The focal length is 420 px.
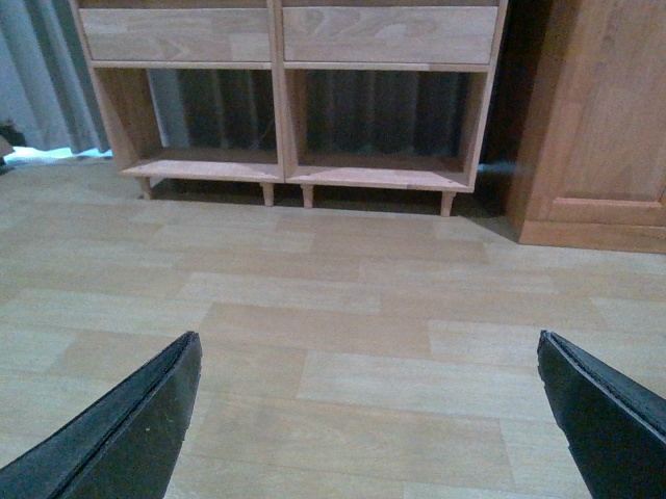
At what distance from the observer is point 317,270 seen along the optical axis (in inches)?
41.67

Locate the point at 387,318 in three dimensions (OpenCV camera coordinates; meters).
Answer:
(0.118, 0.140, 0.903)

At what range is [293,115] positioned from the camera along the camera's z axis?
1.31 metres

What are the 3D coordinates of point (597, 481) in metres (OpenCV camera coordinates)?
(0.053, 0.045, 0.082)

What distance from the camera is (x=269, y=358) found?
31.63 inches

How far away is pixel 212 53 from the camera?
3.778 ft

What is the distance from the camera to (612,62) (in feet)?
3.04

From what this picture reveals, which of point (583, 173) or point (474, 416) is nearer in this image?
point (474, 416)

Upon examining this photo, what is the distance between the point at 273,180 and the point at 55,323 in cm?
73.0

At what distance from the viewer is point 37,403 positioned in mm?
701

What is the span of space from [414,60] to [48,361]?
1088 millimetres

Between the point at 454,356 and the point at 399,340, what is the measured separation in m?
0.11

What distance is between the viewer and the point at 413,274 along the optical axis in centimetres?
104.1

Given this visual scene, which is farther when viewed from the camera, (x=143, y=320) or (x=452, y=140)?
(x=452, y=140)

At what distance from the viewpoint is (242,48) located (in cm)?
113.3

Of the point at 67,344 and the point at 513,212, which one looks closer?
the point at 67,344

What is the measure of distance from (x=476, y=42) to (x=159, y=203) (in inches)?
42.46
